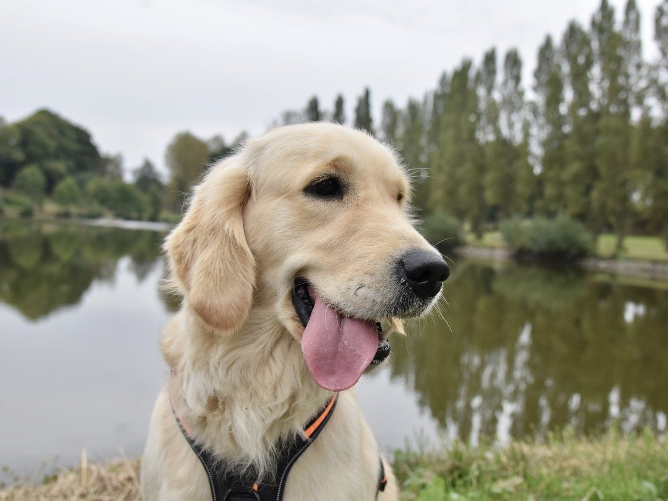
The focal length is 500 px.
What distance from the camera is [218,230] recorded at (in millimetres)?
2118

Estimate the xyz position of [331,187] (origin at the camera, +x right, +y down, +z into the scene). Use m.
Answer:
(-0.01, -0.28, 2.20)

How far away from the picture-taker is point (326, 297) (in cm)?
196

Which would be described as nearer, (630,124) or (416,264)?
(416,264)

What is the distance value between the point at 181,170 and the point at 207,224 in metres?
75.0

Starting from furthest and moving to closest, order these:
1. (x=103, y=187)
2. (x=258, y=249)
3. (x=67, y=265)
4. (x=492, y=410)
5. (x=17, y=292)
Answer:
1. (x=103, y=187)
2. (x=67, y=265)
3. (x=17, y=292)
4. (x=492, y=410)
5. (x=258, y=249)

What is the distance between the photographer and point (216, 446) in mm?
2065

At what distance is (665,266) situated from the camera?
26360 millimetres

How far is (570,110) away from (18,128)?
68816 mm

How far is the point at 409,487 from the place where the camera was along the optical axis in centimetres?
386

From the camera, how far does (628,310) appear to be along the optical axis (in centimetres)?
1484

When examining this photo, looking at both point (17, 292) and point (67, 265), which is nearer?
point (17, 292)

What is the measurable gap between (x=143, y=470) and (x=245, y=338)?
824mm

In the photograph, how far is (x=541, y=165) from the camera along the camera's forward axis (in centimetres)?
3826

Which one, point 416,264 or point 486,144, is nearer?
point 416,264

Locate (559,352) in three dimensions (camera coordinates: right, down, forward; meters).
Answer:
(4.63, 2.10, 10.16)

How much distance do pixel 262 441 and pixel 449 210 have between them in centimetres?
4512

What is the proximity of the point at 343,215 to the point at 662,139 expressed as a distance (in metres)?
33.9

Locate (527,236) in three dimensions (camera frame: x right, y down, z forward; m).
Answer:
(13.07, -0.91, 33.49)

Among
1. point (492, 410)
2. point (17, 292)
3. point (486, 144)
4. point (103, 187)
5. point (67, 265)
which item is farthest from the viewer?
point (103, 187)

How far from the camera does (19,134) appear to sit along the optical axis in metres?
67.5

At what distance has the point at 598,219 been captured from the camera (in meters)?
33.2

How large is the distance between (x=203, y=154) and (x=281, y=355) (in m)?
76.1
